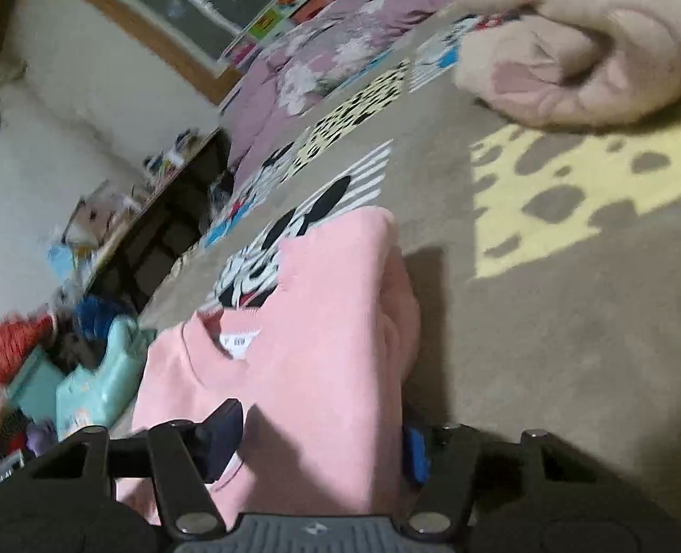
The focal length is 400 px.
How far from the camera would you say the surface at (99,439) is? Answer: Its depth is about 71mm.
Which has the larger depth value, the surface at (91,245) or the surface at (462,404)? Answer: That would be the surface at (91,245).
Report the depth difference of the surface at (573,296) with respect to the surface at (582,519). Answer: That's about 74mm.
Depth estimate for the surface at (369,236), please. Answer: I'd estimate 148mm.
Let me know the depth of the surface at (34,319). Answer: 1089mm.
